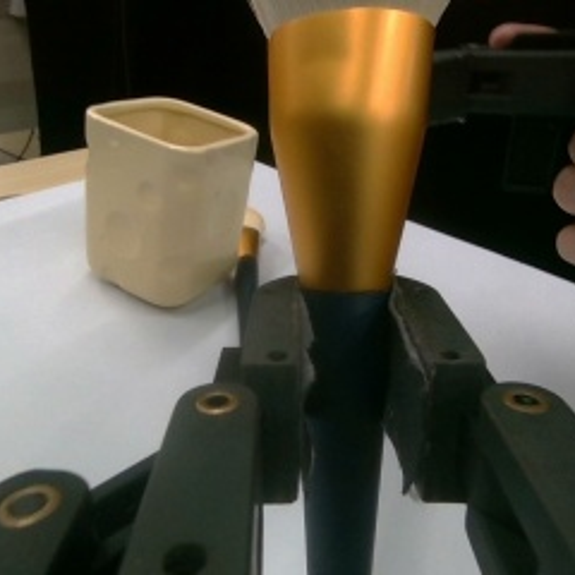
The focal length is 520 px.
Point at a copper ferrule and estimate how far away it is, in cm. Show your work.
Pixel: (350, 56)
Opposite edges: (276, 149), (420, 149)
Size in the image = 420 - 276 = 144 px
True size: about 2.2 cm
Distance = focal length * true size / size in the image = 520 * 2.2 / 144 = 7.9 cm
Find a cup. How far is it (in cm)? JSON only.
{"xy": [171, 152], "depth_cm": 27.2}
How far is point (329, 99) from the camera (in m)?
0.07
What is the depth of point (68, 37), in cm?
117.5
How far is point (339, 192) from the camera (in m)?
0.08
